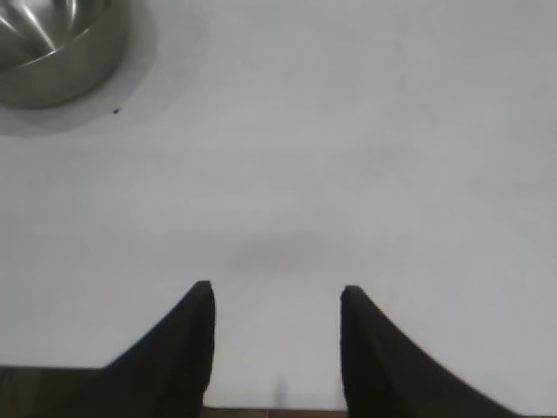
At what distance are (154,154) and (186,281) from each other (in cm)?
12.6

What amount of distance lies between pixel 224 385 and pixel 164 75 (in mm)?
297

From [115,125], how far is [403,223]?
275mm

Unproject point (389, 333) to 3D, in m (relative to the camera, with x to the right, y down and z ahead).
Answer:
(0.023, 0.028, 0.094)

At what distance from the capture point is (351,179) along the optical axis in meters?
0.370

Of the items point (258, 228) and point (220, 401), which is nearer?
point (220, 401)

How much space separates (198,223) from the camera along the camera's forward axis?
0.364 meters

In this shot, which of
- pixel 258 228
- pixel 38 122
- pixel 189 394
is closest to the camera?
pixel 189 394

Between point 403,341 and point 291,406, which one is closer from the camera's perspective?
point 403,341

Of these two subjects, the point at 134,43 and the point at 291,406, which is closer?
the point at 291,406

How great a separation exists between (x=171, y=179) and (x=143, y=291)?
9.9 centimetres

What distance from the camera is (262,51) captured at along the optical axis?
1.469 ft

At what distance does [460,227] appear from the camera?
13.47 inches

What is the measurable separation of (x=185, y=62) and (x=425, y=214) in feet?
0.904

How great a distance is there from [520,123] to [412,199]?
12.0 cm

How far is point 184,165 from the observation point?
1.289 ft

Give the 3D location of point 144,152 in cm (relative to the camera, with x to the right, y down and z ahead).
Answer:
(-12.3, -4.2, 40.3)

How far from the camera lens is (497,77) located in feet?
1.331

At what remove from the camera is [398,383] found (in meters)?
0.076

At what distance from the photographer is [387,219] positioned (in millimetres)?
351

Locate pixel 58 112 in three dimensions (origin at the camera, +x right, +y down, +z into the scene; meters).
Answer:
(-0.215, -0.084, 0.435)

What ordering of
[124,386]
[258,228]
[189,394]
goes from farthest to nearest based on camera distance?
[258,228] > [189,394] > [124,386]

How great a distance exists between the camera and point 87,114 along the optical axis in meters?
0.430
